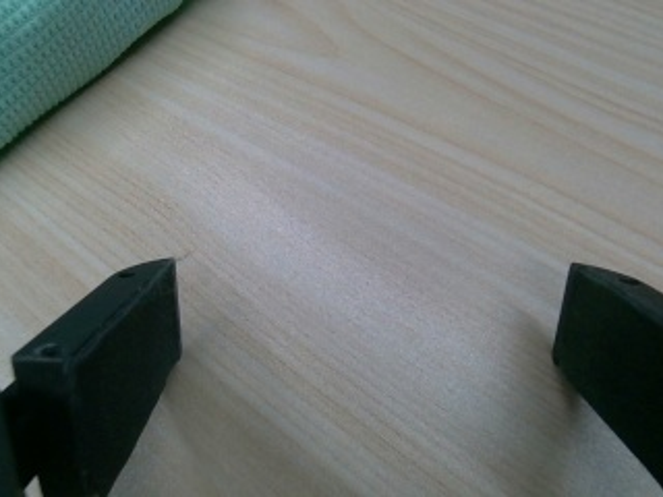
lens-to-surface at (224, 303) distance (inches) = 4.2
lens-to-surface at (585, 280) distance (inches) = 3.2
lens-to-surface at (326, 61) distance (inches) = 5.7
